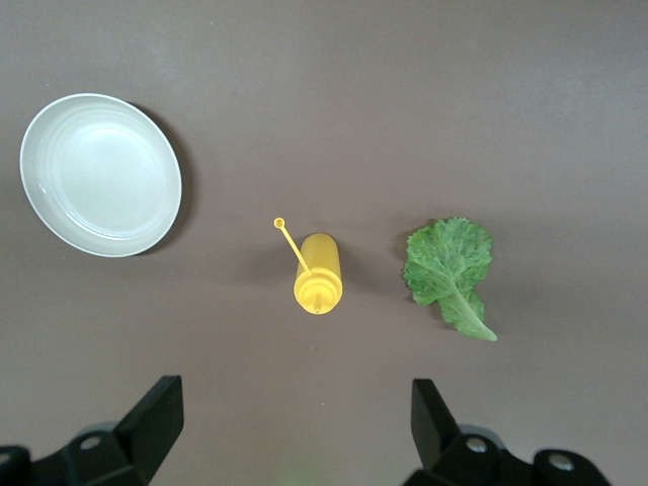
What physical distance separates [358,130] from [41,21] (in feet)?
1.275

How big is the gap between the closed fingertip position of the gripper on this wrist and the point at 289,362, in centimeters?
42.2

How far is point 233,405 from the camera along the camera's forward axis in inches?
23.29

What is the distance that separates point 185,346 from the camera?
0.565 m

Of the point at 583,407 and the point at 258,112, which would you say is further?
the point at 583,407

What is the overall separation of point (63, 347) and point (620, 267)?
2.582 feet

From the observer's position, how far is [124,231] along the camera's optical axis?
510 mm

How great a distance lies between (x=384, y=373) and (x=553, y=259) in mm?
278

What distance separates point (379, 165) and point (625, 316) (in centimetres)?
39.9

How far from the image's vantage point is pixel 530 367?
55.8cm

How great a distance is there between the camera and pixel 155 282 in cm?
53.8

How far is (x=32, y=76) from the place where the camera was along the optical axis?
467 mm

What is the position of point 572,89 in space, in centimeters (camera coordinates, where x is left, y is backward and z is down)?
(-28.7, -45.3, -18.1)

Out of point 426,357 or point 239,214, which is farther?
point 426,357

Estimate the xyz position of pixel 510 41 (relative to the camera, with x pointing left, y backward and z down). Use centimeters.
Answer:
(-20.9, -44.1, -23.2)

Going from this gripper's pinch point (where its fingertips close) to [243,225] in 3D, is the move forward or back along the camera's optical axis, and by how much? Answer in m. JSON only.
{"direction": "forward", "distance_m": 0.348}

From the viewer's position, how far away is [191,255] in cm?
52.6

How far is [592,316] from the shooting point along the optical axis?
53.3 centimetres

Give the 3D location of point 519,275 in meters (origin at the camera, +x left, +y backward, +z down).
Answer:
(-0.258, -0.520, 0.042)

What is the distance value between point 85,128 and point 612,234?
0.674 meters

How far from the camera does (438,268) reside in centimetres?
49.7

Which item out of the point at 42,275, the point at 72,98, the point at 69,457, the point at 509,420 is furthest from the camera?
the point at 509,420

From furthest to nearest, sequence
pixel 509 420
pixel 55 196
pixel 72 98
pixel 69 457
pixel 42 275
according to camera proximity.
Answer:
pixel 509 420 → pixel 42 275 → pixel 55 196 → pixel 72 98 → pixel 69 457

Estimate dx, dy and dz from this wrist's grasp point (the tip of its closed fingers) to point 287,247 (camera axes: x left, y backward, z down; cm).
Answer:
(4.1, -35.5, -5.6)

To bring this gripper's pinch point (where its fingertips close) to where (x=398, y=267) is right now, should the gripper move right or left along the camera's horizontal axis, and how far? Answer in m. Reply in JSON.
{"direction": "right", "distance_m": 0.106}

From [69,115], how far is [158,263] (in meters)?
0.208
